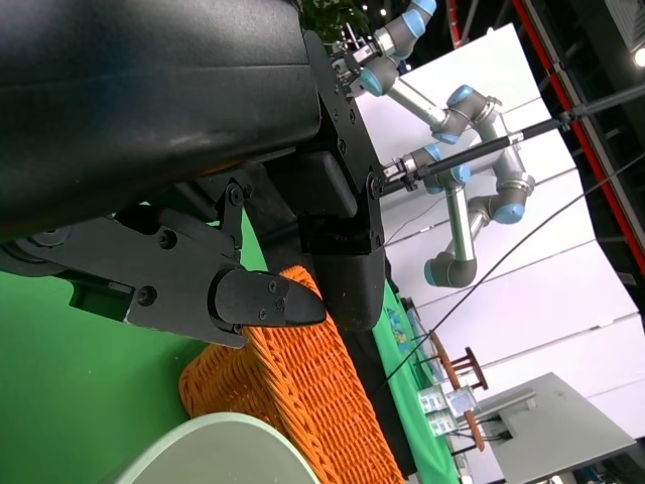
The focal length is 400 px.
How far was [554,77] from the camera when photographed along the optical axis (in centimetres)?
349.9

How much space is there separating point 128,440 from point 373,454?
0.832 ft

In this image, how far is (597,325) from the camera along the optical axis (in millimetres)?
1918

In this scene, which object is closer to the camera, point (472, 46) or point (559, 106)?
point (472, 46)

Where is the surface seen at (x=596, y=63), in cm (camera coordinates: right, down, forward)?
(227.6, -153.5, 331.7)

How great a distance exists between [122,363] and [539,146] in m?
2.006

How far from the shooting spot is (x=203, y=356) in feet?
0.909

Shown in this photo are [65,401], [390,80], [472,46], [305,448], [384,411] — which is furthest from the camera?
[472,46]

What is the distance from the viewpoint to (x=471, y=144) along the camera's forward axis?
1.713 m

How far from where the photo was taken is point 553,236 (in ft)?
6.214

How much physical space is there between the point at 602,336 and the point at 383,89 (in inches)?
63.21

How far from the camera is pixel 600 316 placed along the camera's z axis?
6.274ft

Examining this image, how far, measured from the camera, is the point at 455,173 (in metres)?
1.403

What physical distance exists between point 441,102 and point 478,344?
48.29 inches

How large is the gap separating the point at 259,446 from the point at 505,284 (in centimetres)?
200.5

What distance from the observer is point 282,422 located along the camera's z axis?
23.0 cm

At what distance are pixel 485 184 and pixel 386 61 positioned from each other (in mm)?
699

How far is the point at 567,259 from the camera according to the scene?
190.0 cm

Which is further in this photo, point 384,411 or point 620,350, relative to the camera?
point 620,350

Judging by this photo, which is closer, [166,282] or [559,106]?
[166,282]

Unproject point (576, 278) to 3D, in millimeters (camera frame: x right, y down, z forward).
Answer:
(1209, 174, 1905)

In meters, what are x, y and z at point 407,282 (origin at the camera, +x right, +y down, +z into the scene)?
(0.401, 0.204, 2.026)

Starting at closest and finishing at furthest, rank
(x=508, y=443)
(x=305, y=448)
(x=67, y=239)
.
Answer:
1. (x=67, y=239)
2. (x=305, y=448)
3. (x=508, y=443)
